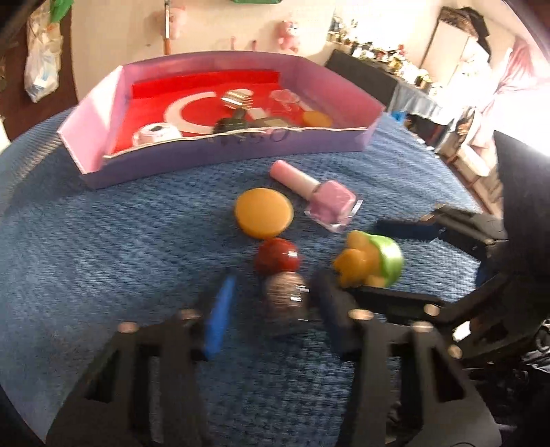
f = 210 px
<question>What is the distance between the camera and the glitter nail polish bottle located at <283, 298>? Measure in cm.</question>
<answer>About 9.9 centimeters</answer>
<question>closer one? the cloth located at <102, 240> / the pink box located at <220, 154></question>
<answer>The cloth</answer>
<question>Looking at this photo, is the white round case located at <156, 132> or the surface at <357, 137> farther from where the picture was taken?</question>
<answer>The surface at <357, 137></answer>
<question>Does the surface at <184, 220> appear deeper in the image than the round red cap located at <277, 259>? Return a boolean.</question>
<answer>True</answer>
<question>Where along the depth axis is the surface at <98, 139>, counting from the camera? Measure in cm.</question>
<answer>About 15.4 centimeters</answer>
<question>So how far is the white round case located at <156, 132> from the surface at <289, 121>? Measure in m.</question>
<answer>About 0.139 meters</answer>
